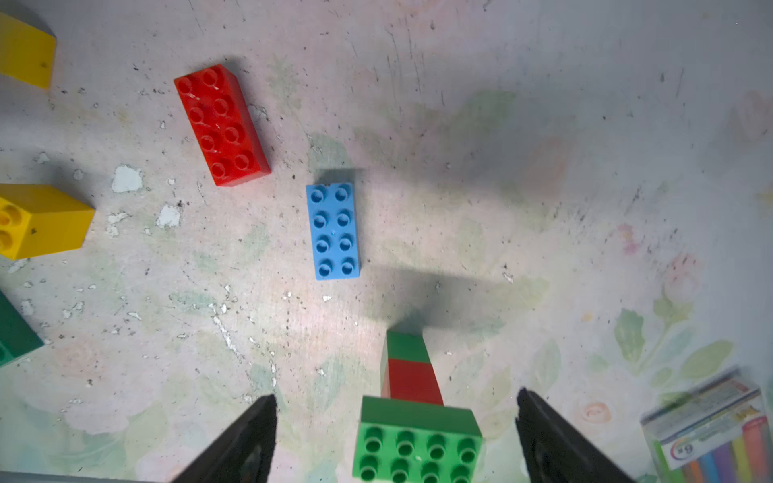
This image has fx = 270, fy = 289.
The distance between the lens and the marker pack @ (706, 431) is 0.250 m.
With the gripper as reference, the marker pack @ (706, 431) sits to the right.
